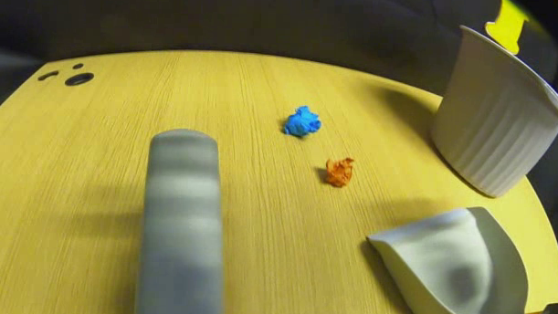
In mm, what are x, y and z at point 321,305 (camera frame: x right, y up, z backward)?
(44, -132, -213)

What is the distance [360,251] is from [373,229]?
0.125 feet

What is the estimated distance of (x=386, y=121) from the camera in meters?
0.49

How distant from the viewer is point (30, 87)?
42.3 cm

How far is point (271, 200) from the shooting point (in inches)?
11.42

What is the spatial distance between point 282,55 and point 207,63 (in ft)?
0.55

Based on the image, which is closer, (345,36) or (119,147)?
(119,147)

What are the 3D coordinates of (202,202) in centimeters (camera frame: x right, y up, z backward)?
(-3.4, -2.3, -12.4)

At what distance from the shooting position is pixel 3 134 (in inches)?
11.77

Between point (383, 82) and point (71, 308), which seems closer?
point (71, 308)

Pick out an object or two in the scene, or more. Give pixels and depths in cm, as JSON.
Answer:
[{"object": "broom", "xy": [182, 261], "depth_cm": 10.3}, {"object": "trash", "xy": [338, 172], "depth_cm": 32.4}]

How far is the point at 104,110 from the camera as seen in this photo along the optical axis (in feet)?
1.20

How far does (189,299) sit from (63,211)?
0.22m

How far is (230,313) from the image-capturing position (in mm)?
189

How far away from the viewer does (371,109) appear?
0.52m

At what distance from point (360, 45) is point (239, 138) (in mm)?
408

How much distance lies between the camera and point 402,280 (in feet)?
0.77

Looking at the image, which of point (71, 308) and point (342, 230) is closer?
point (71, 308)
